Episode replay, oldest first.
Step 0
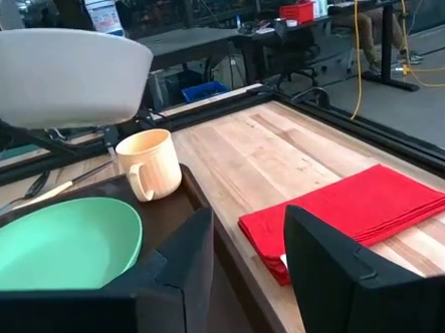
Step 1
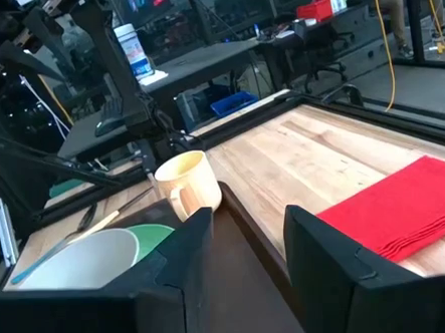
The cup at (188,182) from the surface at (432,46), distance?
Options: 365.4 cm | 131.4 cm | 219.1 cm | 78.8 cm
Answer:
365.4 cm
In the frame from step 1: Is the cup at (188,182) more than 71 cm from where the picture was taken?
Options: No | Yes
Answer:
No
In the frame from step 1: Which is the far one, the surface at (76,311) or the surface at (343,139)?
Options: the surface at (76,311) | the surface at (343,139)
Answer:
the surface at (343,139)
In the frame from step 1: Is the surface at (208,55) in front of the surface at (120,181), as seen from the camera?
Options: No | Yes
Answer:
No
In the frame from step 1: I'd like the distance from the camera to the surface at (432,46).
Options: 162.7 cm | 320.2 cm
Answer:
320.2 cm
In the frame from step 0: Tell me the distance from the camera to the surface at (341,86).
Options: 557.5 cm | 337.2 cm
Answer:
337.2 cm
